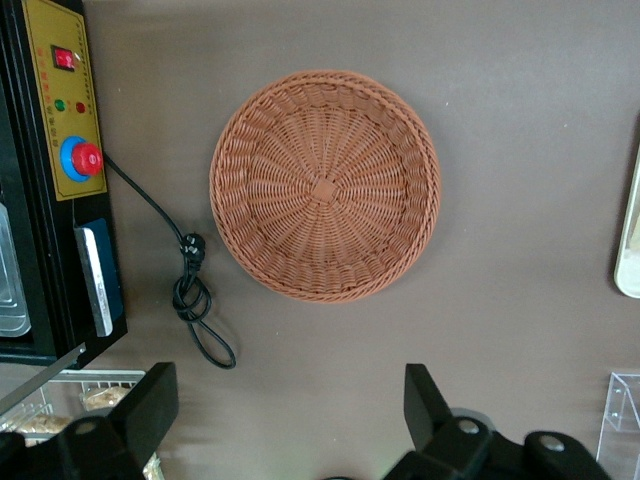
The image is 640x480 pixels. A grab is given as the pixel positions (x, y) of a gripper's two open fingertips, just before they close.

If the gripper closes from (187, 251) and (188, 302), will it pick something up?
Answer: No

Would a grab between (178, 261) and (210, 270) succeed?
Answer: Yes

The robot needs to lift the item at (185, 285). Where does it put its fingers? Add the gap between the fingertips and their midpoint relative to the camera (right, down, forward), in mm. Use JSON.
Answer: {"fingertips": [[168, 271], [212, 277]], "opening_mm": 69, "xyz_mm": [-202, 45, 592]}

